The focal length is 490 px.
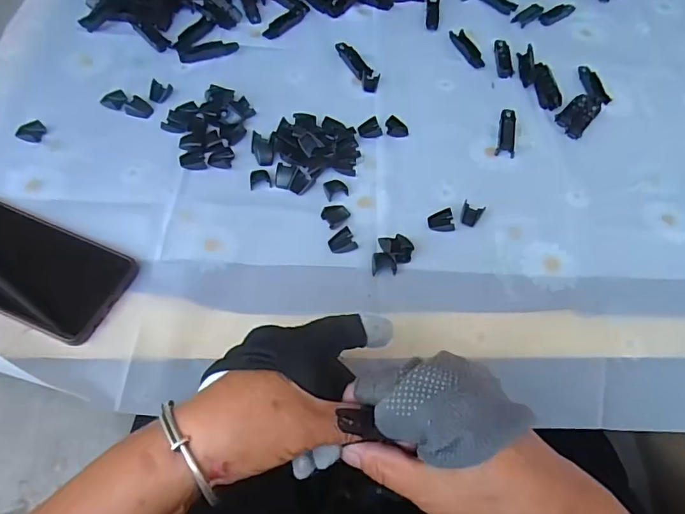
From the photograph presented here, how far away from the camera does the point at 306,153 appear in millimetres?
462

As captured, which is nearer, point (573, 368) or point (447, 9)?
point (573, 368)

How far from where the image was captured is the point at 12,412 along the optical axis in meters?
0.774

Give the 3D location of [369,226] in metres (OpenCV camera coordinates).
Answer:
(0.024, -0.027, 0.427)

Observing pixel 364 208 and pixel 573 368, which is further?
pixel 364 208

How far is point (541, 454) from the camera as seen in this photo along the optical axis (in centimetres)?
25.3

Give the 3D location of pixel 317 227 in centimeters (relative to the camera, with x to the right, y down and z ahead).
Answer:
(-2.1, -2.5, 42.5)

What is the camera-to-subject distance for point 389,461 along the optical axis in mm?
266

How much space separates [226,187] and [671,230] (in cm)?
41.3

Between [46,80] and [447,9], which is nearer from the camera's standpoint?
[46,80]

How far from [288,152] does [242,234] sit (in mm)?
99

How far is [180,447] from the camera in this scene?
0.241m

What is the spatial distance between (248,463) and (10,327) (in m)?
0.230

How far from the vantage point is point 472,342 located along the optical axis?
382 mm

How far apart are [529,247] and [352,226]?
0.156 metres

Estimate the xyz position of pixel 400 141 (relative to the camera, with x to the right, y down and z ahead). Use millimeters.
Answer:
(58, -115, 488)

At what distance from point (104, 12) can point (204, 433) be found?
0.511 meters

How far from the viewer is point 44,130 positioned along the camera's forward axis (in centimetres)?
46.2

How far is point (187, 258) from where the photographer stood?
0.396 meters

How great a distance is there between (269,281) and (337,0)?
1.295 ft

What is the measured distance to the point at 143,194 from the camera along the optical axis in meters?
0.433

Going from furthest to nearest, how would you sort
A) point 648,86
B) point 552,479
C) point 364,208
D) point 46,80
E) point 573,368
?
point 648,86
point 46,80
point 364,208
point 573,368
point 552,479

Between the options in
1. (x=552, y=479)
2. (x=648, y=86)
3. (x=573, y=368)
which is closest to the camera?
(x=552, y=479)
